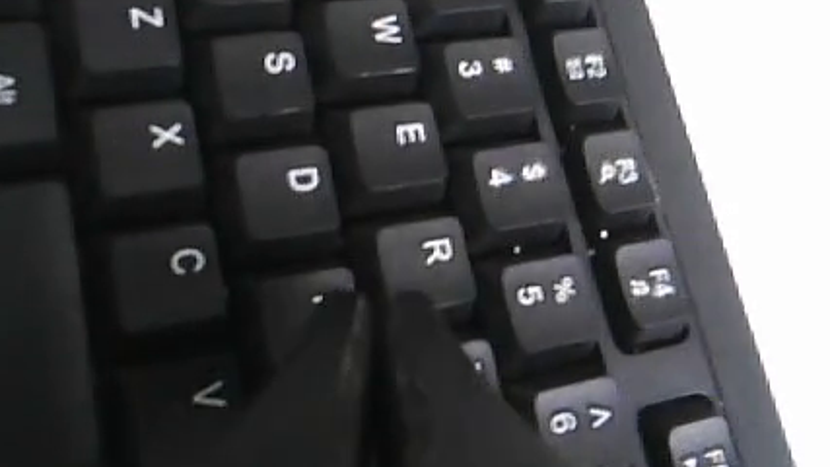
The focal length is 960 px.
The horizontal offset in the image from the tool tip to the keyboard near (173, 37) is 3.0 centimetres to the left.
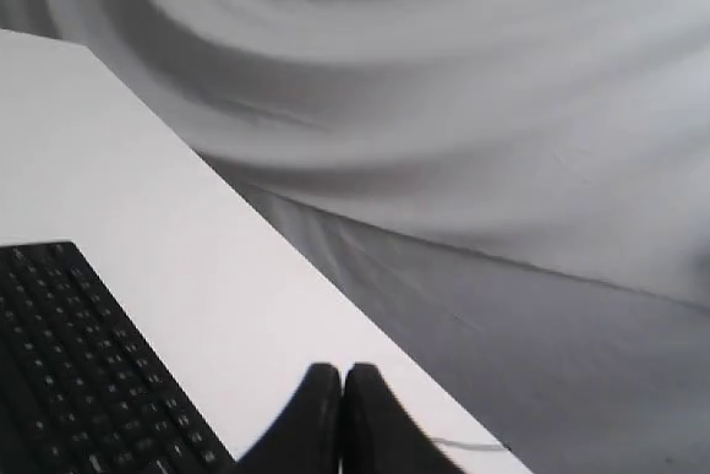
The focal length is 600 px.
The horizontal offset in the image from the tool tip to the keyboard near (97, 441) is 16.5 centimetres to the left.
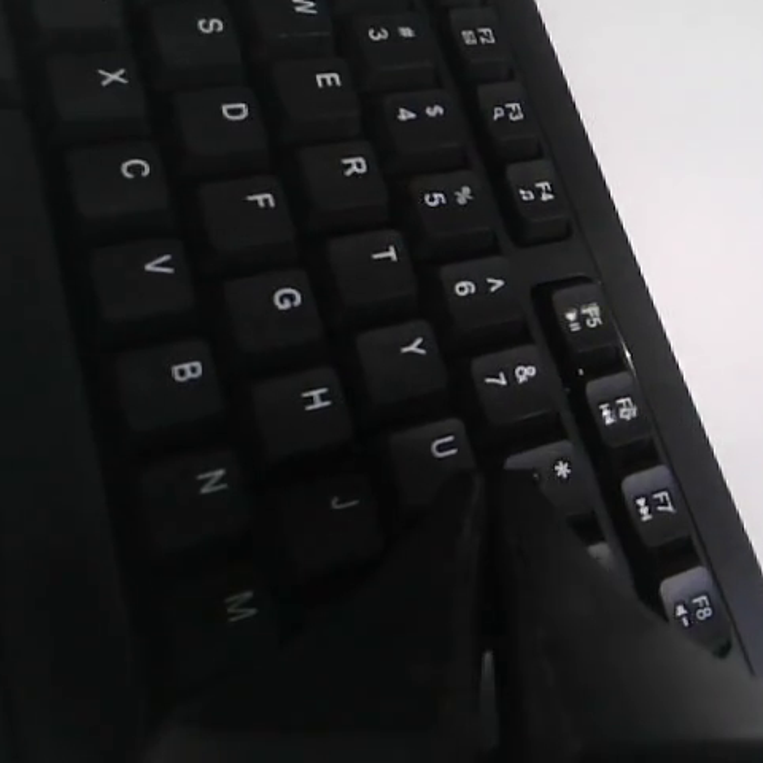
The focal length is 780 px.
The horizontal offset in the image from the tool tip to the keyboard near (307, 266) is 3.3 centimetres to the left.
